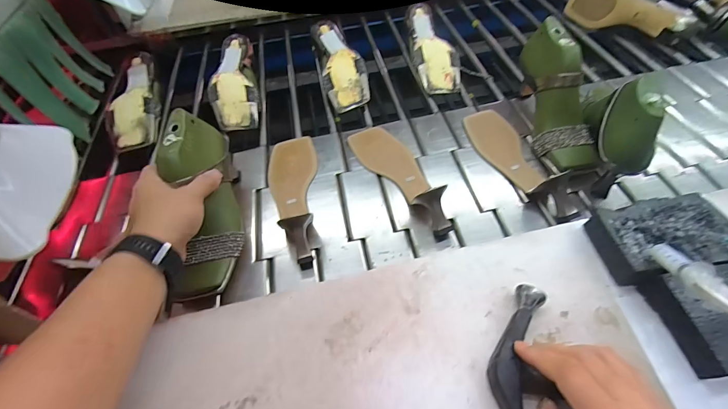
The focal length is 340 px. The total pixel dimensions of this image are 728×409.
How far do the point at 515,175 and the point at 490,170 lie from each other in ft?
0.119

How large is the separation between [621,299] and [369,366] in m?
0.264

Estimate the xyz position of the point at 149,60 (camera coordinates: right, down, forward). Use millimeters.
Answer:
(-418, -281, 660)

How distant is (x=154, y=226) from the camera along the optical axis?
328 mm

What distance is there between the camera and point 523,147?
0.540 meters

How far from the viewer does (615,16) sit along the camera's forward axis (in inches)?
27.63

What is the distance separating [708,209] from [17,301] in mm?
848

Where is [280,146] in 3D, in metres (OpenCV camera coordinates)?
(-0.142, -0.099, 0.573)

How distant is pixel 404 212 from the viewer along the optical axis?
486 millimetres

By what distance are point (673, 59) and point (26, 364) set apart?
1.035 m

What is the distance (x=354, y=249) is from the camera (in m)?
0.456

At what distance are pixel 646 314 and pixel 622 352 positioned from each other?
5.1cm

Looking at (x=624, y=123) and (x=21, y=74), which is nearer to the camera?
(x=624, y=123)

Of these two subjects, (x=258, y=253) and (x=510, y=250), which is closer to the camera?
(x=510, y=250)

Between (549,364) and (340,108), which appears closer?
(549,364)

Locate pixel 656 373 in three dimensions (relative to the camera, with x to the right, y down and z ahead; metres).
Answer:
(0.265, 0.152, 0.299)

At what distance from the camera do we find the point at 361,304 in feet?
1.156

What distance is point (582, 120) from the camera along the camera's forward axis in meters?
0.524

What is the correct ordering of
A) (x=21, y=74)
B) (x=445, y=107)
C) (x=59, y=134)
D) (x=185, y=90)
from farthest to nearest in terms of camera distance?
(x=445, y=107), (x=185, y=90), (x=21, y=74), (x=59, y=134)

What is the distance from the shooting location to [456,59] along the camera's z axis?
635 millimetres

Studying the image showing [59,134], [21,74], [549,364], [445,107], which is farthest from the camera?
[445,107]

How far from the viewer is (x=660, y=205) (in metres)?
0.360

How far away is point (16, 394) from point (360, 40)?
34.17 inches
